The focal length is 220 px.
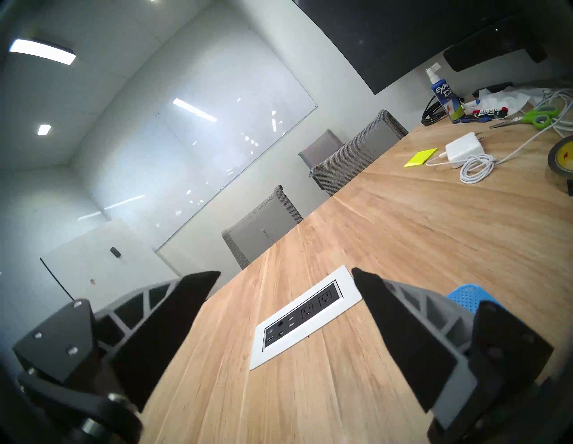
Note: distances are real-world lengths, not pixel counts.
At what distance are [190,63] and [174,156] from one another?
112.9cm

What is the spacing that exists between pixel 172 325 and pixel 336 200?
31.72 inches

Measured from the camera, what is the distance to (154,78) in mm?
2348

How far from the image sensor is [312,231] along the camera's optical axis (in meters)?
0.755

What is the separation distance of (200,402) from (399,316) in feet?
1.643

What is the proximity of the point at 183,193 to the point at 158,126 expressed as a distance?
87.1 cm

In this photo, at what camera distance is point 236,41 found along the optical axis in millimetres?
2293

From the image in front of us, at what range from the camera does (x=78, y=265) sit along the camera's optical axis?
1.689 metres

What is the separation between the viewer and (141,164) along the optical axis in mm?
2560

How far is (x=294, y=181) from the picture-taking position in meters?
2.645

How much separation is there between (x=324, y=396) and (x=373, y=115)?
1721mm

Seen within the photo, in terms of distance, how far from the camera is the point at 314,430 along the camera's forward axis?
205mm

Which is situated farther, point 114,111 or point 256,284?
point 114,111

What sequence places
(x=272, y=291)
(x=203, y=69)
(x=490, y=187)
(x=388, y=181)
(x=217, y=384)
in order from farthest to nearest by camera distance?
1. (x=203, y=69)
2. (x=388, y=181)
3. (x=272, y=291)
4. (x=217, y=384)
5. (x=490, y=187)

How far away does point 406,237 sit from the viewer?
0.376 meters

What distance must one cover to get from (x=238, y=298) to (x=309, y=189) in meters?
2.094

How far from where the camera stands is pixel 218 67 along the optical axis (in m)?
2.352

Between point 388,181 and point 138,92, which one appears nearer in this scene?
point 388,181

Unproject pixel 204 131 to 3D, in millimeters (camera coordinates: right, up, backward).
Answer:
(-940, 1005, -2502)

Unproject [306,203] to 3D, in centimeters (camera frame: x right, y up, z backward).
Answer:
(27.4, 16.4, -270.2)

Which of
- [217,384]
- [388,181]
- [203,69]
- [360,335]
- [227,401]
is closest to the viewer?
[360,335]

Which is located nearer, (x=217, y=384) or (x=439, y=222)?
(x=439, y=222)

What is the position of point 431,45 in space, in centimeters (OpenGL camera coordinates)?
(46.1, 53.6, -55.4)
